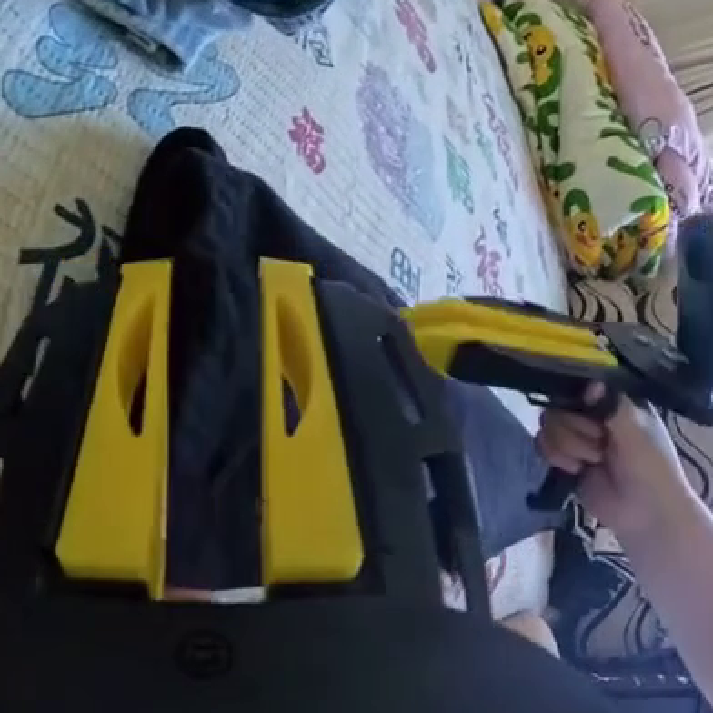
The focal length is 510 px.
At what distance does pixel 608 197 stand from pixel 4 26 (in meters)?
1.366

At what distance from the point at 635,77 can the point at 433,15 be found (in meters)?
0.924

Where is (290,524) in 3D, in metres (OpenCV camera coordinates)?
(-0.009, 0.024, 0.072)

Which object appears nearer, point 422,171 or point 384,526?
point 384,526

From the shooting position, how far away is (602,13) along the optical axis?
4.597 ft

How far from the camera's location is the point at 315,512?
0.243ft

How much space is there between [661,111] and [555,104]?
1.041 ft

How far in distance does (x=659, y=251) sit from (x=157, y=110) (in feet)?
5.065

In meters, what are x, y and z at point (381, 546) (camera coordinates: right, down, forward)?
(0.004, 0.027, 0.072)

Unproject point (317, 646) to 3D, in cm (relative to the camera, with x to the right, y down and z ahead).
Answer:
(-0.3, 3.3, 5.5)

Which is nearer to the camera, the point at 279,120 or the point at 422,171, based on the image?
the point at 279,120

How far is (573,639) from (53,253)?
127.6 cm

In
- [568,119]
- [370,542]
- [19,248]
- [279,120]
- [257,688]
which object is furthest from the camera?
[568,119]

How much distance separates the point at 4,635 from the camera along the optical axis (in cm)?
4.5

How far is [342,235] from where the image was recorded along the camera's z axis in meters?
0.367

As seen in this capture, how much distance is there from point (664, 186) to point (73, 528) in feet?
5.294

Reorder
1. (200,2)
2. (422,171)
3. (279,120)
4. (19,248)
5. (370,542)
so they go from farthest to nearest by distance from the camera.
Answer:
(422,171) → (279,120) → (200,2) → (19,248) → (370,542)

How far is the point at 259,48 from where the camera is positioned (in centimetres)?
30.1

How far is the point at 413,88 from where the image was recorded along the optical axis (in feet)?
1.820

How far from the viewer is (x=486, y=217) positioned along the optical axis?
697mm

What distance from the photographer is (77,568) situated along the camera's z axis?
0.060 m

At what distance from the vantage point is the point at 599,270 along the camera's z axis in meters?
1.465

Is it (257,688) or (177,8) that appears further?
(177,8)
